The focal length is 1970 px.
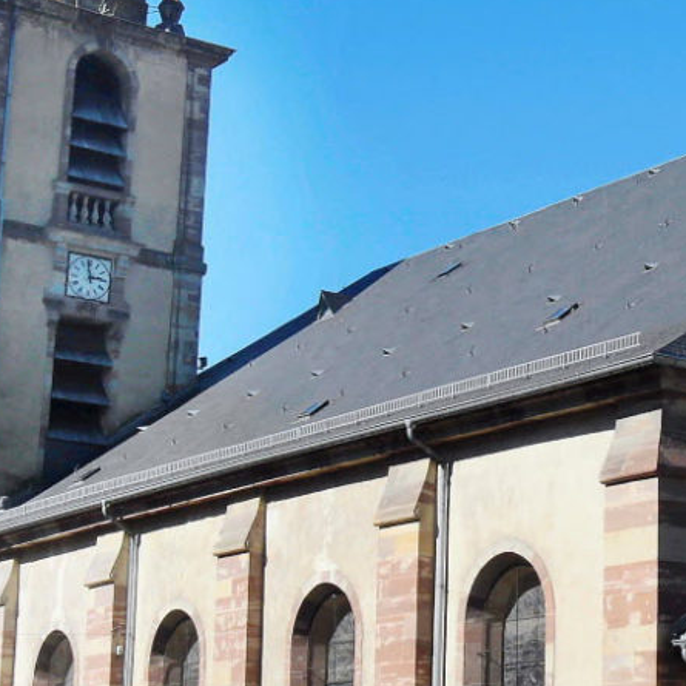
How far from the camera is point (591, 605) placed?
79.0 ft

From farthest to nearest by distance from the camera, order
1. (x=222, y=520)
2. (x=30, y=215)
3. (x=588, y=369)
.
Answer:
(x=30, y=215), (x=222, y=520), (x=588, y=369)

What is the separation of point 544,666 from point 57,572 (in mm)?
14308

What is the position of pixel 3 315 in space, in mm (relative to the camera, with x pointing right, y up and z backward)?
(-7193, 583, -41960)

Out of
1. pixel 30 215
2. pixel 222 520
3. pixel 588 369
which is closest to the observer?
pixel 588 369

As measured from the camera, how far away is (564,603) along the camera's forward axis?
965 inches

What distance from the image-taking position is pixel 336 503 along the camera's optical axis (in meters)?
29.2

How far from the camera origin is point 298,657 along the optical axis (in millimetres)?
29473

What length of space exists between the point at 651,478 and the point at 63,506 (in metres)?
15.6

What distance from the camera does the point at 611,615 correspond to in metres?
23.4

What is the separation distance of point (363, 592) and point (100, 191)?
17690 mm

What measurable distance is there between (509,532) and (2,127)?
817 inches

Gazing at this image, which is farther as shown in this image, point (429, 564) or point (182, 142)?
point (182, 142)

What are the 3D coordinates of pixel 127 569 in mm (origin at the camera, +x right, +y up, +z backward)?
(-3767, -3956, -34308)

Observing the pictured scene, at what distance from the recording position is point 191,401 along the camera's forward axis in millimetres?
41071

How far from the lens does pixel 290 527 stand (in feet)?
99.1

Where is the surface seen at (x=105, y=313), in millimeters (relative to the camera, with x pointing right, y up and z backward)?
(-5159, 631, -42961)

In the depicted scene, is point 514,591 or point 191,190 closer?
point 514,591

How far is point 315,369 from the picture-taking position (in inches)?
1391

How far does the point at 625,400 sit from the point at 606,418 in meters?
0.51

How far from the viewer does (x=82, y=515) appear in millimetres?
35671

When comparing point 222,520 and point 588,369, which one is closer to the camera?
point 588,369

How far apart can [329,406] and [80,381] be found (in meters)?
12.5
